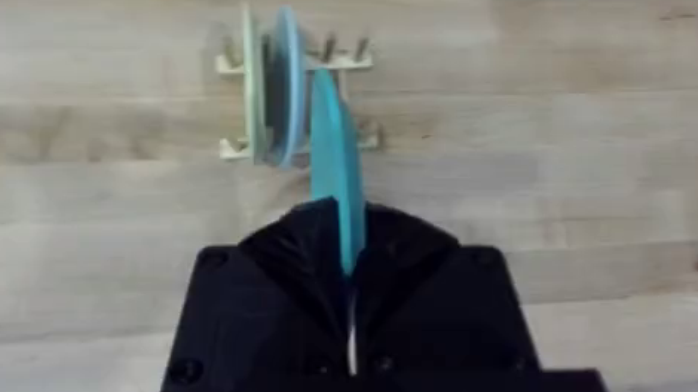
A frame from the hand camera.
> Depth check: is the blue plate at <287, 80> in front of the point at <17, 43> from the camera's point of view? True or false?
true
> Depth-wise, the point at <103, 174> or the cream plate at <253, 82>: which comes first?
I'd say the cream plate at <253, 82>.
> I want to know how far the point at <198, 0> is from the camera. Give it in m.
0.447 m.
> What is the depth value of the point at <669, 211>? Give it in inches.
Estimated at 19.4 in.
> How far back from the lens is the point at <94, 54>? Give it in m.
0.435 m.
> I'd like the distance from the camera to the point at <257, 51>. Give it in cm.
34.0 cm from the camera.
